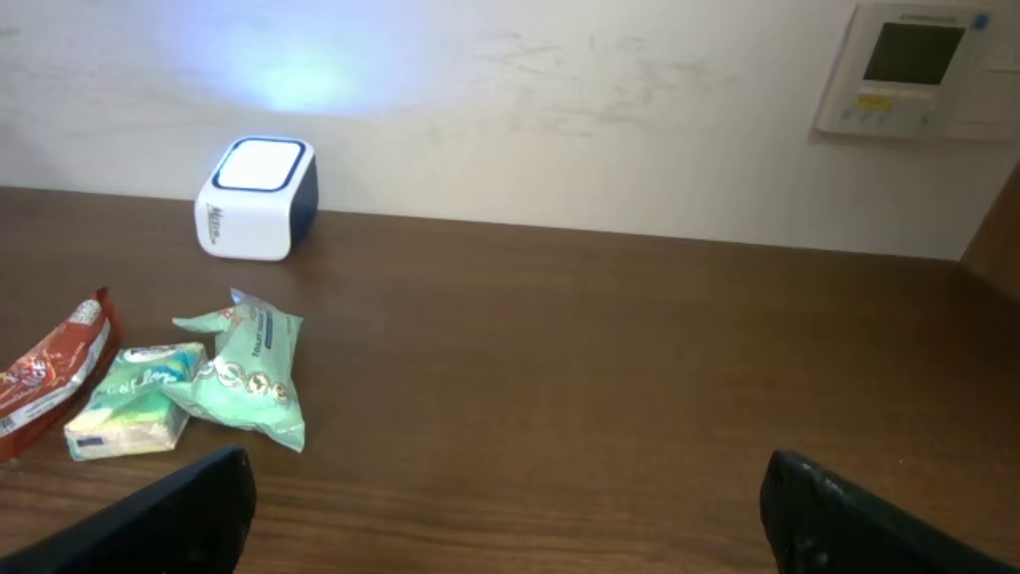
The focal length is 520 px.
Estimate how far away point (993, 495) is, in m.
0.318
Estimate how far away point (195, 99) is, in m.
0.570
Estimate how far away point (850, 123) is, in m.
0.546
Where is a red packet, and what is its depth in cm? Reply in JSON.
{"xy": [61, 367], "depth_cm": 31.4}
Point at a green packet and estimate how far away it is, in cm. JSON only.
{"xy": [239, 396], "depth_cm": 29.7}
